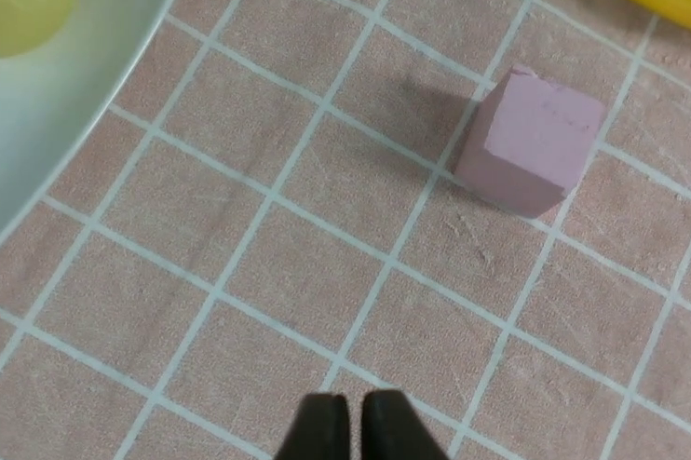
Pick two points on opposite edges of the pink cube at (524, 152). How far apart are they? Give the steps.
True size ≈ 4.7 cm
Opposite edges: (500, 206), (555, 84)
Size in the image = √((555 - 500)² + (206 - 84)²) = 134 px
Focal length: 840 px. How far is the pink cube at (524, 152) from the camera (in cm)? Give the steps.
Distance = focal length × true size / size in the image = 840 × 4.7 / 134 = 29.5 cm
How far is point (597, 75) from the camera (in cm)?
33.2
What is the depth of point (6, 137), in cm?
29.2
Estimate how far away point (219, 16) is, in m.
0.320
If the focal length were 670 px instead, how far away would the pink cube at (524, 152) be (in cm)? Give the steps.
Distance = focal length × true size / size in the image = 670 × 4.7 / 134 = 23.5 cm
